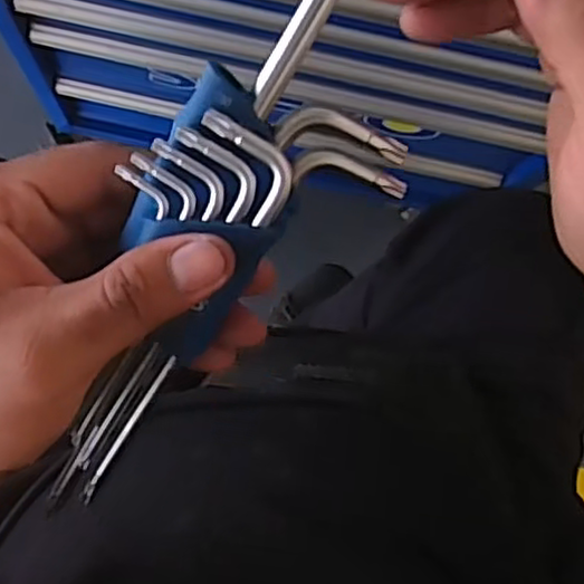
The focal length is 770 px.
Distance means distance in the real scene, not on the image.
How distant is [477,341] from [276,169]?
0.38 m

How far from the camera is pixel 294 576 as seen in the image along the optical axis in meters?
0.30

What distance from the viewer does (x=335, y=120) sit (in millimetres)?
226

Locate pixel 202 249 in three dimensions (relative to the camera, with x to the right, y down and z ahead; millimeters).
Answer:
(-26, -12, 214)

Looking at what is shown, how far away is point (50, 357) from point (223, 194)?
0.07m

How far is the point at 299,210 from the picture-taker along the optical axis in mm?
1244

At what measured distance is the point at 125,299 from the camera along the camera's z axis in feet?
0.69

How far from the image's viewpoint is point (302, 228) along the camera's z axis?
124.6 centimetres

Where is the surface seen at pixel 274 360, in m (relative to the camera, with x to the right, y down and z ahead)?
(-0.013, 0.043, 0.493)

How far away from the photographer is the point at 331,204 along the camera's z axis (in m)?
1.24

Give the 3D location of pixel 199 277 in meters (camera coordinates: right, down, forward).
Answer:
(-0.027, -0.004, 0.215)

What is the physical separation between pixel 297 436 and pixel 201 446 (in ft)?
0.16

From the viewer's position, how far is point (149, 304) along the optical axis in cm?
21.3

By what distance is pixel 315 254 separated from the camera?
1254 mm

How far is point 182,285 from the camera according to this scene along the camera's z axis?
21.5 centimetres
